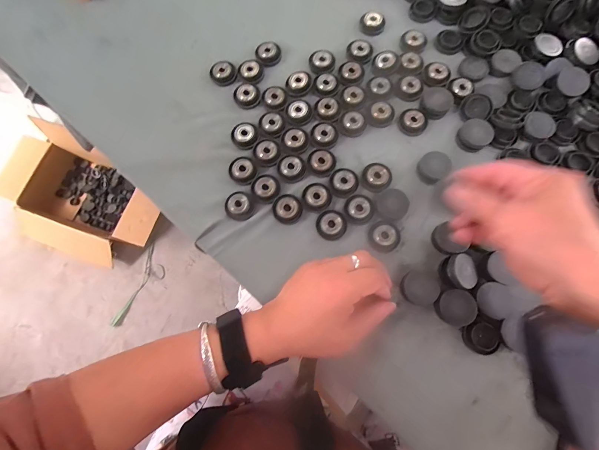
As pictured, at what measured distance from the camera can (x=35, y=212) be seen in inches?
40.10

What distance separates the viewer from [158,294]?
97.7cm

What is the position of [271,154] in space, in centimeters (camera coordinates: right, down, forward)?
(-3.1, -7.8, 32.0)

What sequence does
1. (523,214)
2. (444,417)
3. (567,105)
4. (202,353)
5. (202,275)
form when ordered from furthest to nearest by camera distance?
(202,275) → (567,105) → (444,417) → (202,353) → (523,214)

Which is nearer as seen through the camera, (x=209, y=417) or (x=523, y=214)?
(x=523, y=214)

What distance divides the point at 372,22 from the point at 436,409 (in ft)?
1.424

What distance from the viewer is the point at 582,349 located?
0.473 ft

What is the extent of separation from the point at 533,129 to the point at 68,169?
1.336 metres

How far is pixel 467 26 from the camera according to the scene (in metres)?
0.352

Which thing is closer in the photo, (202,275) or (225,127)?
(225,127)

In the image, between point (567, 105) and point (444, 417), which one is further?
point (567, 105)

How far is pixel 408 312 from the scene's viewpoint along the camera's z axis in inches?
10.90

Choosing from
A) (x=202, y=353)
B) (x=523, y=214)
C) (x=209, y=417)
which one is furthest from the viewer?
(x=209, y=417)

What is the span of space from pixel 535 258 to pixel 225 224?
26.4 centimetres

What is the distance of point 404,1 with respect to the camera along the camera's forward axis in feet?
1.218

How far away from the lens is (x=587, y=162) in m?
0.306

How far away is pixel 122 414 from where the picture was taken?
19.9 cm

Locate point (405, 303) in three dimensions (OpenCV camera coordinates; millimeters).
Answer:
(103, 76, 279)

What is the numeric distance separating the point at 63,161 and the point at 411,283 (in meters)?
1.256

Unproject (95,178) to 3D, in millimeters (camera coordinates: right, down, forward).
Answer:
(-756, -174, 1064)

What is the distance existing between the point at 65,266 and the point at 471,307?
124.2 centimetres

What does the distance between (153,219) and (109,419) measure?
0.818 m

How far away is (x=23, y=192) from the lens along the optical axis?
3.160ft
